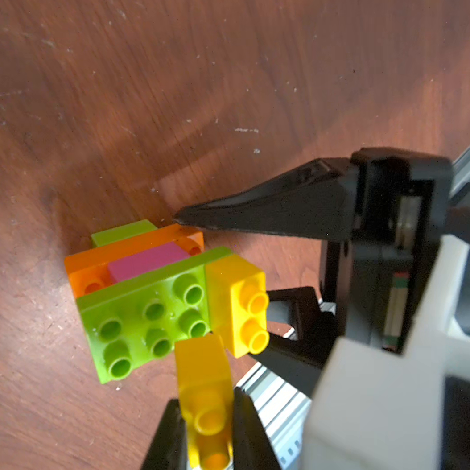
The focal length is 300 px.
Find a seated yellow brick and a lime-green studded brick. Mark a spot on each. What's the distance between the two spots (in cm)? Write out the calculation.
Seated yellow brick: at (239, 301), depth ≈ 11.4 cm
Lime-green studded brick: at (141, 226), depth ≈ 16.4 cm
Offset across the image ≈ 5.6 cm
Depth offset = 16.4 - 11.4 = 5.0 cm
Straight-line distance = √(offset across the image² + depth offset²) = √(5.6² + 5.0²) = 7.5 cm
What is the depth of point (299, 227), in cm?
12.9
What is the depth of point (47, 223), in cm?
15.0
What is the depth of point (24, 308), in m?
0.157
